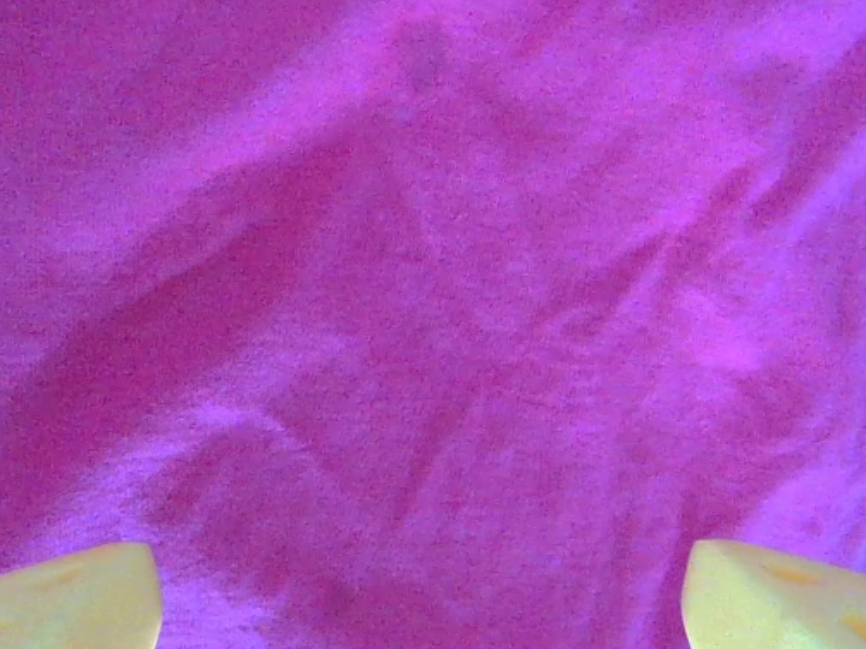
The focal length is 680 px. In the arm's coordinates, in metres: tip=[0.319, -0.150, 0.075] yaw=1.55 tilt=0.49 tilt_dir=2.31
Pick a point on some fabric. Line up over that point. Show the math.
Fabric: at (426, 252)
Where the gripper would land: (327, 461)
Offset right in the image ≈ 0.022 m
Offset up in the image ≈ 0.043 m
Image right, in the arm's axes = (cos(yaw), sin(yaw)) = (cos(1.55), sin(1.55)) = (0.021, 1.000)
Image up, in the arm's axes = (-sin(yaw), cos(yaw)) = (-1.000, 0.021)
Move = offset right × image right + offset up × image up = 0.022 × (0.021, 1.000) + 0.043 × (-1.000, 0.021) = (-0.043, 0.023) m
New position = tip + move = (0.319, -0.150) + (-0.043, 0.023) = (0.276, -0.127) m
Length of the move = √((-0.043)² + 0.023²) = 0.049 m
Already lined up (within 0.02 m)? 0.049 ≥ 0.02, so no
